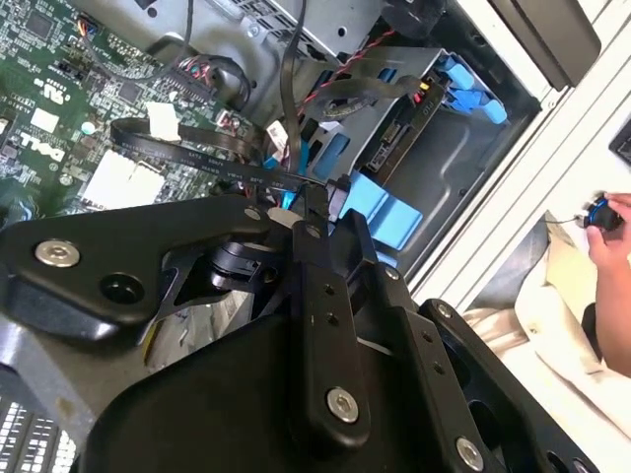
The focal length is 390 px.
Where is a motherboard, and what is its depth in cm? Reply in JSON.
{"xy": [62, 168], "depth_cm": 27.3}
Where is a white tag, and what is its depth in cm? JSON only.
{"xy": [163, 118], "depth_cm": 18.7}
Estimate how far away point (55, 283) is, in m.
0.06
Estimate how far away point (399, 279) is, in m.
0.12
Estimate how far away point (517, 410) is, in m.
0.09
